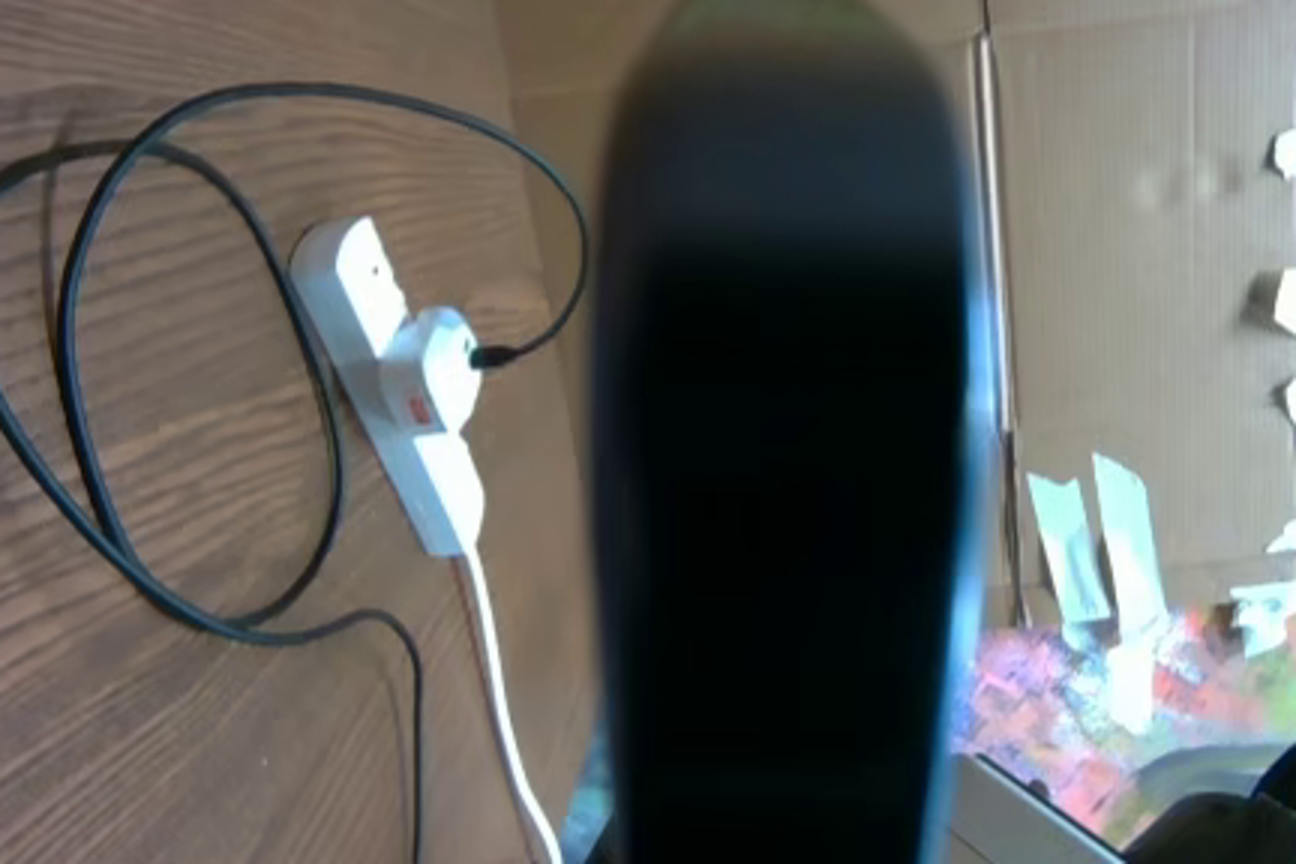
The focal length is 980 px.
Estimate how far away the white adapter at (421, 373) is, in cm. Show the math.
Actual size ≈ 6.5 cm
Edges: (356, 407), (471, 348)
Size in the image = √((471 - 356)² + (407 - 348)²) = 129 px
Depth = focal length · actual size / size in the image = 980 · 6.5 / 129 = 49.4 cm
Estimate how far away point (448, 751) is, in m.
0.570
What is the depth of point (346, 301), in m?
0.464
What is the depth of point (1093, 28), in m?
0.889
